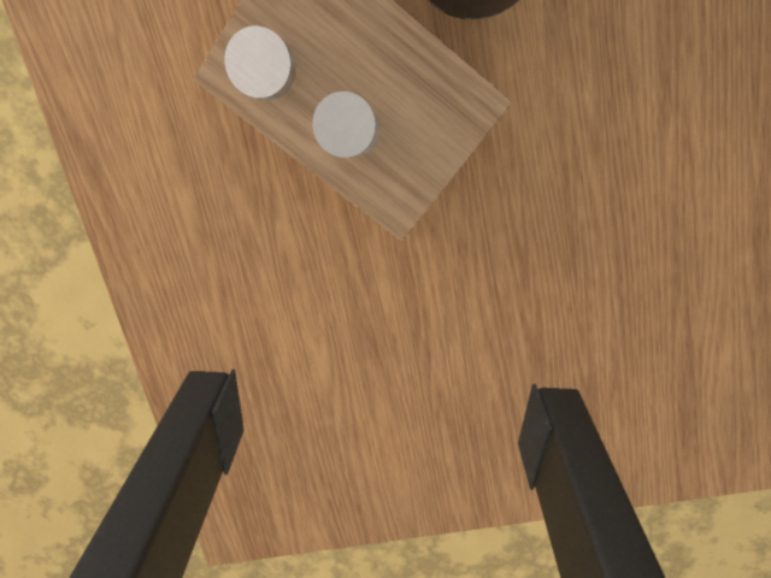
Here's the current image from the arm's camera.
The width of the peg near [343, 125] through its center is 22 mm.
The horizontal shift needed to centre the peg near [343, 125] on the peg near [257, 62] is 45 mm.
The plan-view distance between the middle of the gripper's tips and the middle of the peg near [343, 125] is 71 mm.
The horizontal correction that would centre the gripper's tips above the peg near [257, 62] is 108 mm.
